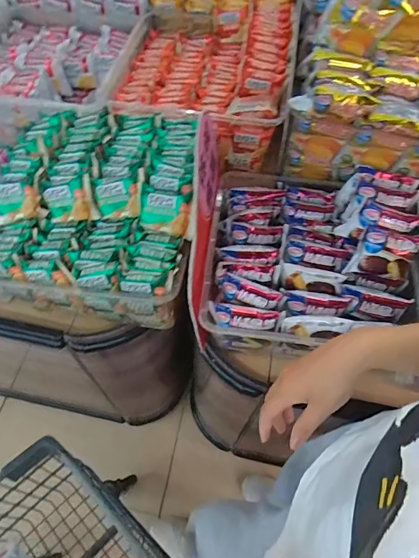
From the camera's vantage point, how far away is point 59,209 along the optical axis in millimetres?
524

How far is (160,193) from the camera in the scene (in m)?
0.518

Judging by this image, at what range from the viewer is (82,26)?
73.9 centimetres

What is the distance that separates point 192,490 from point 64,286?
88.8 centimetres

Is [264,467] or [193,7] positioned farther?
[264,467]

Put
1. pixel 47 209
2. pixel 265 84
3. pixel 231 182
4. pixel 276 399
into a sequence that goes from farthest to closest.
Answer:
1. pixel 231 182
2. pixel 265 84
3. pixel 47 209
4. pixel 276 399

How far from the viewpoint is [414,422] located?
274 mm

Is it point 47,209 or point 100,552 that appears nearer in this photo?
point 47,209

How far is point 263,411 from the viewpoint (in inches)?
15.81

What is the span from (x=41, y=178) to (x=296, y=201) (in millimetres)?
404

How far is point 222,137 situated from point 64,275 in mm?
330

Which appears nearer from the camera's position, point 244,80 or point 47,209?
point 47,209

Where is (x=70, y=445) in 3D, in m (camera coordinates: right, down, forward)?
(-0.421, 0.504, 1.115)

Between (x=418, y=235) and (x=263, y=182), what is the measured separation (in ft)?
0.837

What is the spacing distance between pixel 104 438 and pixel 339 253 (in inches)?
37.12

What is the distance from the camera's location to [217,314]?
0.533 metres

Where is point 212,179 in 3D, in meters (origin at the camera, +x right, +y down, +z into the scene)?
(0.005, -0.155, 0.585)

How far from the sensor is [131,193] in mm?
522

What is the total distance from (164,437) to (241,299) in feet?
2.709

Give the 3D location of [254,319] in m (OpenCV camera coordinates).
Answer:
(0.061, 0.056, 0.512)

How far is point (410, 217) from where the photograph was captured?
562mm

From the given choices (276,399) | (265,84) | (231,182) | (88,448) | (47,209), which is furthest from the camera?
(88,448)

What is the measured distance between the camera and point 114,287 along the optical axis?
19.58 inches
